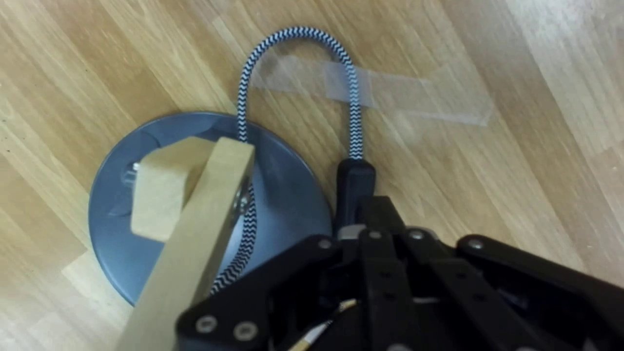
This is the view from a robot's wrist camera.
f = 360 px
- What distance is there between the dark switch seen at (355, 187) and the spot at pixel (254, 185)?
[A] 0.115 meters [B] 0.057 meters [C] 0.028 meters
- [B]
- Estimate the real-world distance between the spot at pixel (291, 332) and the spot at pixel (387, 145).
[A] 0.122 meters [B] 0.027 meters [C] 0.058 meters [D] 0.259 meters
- [A]
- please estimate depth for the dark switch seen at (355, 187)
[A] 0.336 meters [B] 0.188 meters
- [B]
